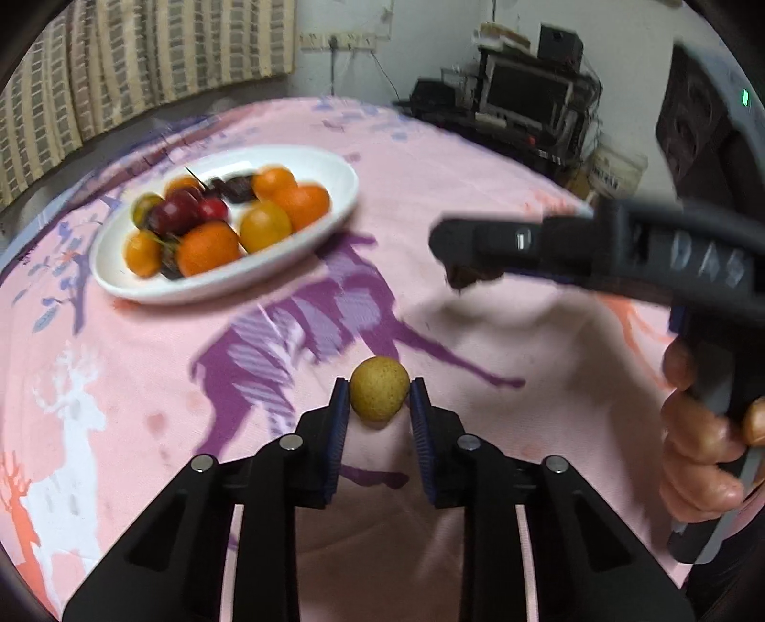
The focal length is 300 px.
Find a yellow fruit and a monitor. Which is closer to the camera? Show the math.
Yellow fruit: at (379, 395), depth ≈ 11.6 cm
Monitor: at (531, 103), depth ≈ 95.9 cm
Depths: 11.6 < 95.9
Closer to the camera: yellow fruit
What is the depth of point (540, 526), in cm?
5.1
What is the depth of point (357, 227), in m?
0.236
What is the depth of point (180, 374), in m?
0.140
